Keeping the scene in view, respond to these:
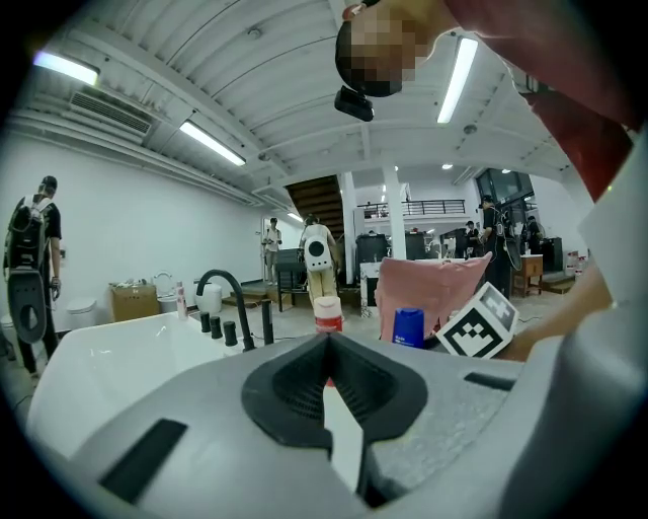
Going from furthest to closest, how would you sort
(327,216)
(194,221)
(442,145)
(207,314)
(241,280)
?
1. (327,216)
2. (241,280)
3. (194,221)
4. (442,145)
5. (207,314)

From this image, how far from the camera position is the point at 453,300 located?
1.979 ft

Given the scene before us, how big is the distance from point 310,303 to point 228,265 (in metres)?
2.338

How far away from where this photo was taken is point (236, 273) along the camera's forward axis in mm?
3736

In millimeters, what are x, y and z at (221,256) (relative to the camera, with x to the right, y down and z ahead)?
(-2529, 22, 3276)

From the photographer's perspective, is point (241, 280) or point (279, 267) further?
point (241, 280)

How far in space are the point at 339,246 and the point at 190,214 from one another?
323.6 centimetres

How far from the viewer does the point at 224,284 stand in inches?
132.12

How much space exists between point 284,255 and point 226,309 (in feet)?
5.580

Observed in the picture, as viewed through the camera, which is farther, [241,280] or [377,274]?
[241,280]

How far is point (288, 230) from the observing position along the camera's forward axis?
5936 millimetres

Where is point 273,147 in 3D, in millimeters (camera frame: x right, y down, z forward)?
(-850, -1772, 2118)

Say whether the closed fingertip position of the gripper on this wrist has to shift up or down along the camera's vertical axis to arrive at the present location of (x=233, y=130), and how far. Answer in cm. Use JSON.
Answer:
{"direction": "up", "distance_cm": 187.6}

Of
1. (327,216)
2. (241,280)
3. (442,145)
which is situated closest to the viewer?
(442,145)

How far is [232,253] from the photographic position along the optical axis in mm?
3611

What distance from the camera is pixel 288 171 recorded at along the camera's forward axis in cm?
311.9

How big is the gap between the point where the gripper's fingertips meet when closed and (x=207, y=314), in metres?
0.734

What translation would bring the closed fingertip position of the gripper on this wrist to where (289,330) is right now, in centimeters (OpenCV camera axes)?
(-48.6, 91.8, 172.6)

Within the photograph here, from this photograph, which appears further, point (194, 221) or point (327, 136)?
point (194, 221)

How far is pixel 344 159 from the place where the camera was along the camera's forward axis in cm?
286.6

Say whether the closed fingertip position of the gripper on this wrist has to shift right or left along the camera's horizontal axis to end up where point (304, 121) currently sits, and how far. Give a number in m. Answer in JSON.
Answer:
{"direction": "left", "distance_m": 0.339}

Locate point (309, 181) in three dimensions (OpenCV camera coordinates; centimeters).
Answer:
(-42.3, -187.6, 363.6)

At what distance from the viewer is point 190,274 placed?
2.503 meters

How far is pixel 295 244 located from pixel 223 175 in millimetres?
3795

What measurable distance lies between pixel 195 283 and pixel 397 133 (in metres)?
4.814

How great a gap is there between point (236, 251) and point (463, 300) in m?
4.417

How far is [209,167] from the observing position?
99.72 inches
